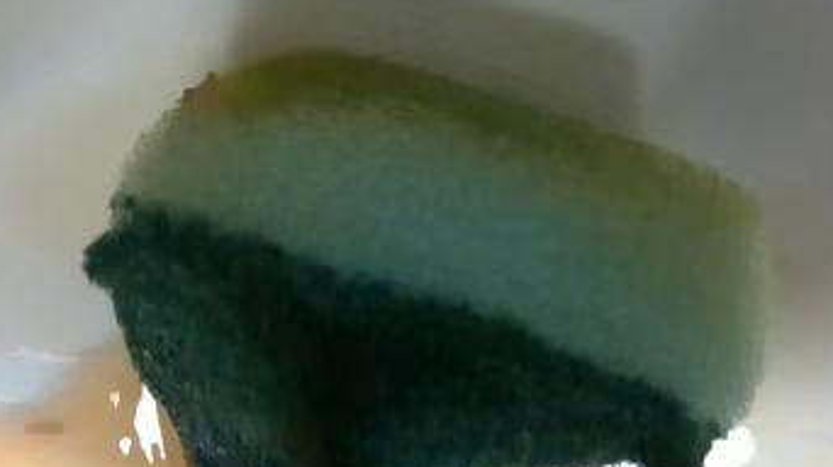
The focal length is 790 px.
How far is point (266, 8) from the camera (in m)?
0.083
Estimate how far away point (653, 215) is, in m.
0.090
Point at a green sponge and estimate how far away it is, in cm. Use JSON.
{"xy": [429, 280], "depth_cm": 8.3}
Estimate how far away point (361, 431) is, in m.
0.085
